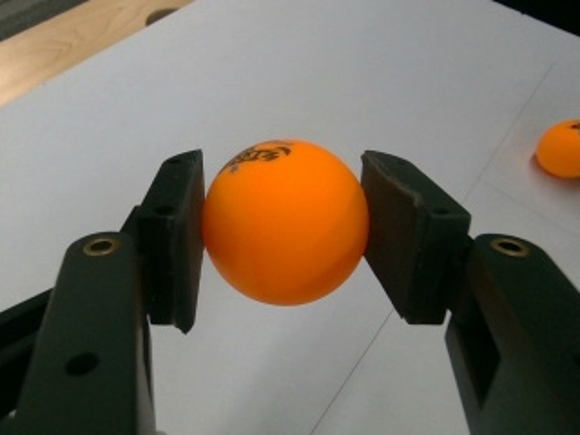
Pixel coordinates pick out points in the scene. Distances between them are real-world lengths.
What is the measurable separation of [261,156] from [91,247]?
0.158 ft

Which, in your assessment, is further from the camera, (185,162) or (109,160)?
(109,160)

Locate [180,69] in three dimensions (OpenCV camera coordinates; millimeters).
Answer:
(-90, -122, 315)

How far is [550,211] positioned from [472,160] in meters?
0.062

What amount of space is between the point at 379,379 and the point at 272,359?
57 millimetres

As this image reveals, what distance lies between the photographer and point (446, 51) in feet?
1.245

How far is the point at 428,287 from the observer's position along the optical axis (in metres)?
0.090

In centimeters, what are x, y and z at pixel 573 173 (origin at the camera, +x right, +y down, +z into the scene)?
(19.8, -3.1, 29.1)

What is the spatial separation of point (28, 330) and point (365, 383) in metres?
0.175

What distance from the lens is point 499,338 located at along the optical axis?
0.219 ft

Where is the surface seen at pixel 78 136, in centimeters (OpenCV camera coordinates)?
(-14.8, -5.7, 26.3)

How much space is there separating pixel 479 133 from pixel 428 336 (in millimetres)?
182

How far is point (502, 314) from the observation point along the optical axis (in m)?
0.066

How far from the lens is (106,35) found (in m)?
0.358

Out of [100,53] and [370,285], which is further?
[100,53]

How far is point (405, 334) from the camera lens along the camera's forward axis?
0.735 ft

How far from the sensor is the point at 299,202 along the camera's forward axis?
9.6cm

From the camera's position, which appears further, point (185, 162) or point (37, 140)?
point (37, 140)

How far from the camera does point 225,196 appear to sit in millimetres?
100

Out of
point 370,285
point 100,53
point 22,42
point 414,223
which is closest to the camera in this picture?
point 414,223

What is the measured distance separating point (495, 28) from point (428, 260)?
417 millimetres

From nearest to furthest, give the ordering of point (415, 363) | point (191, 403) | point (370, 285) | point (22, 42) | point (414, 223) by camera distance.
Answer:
point (414, 223) → point (191, 403) → point (415, 363) → point (370, 285) → point (22, 42)

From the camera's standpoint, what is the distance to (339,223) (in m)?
0.099
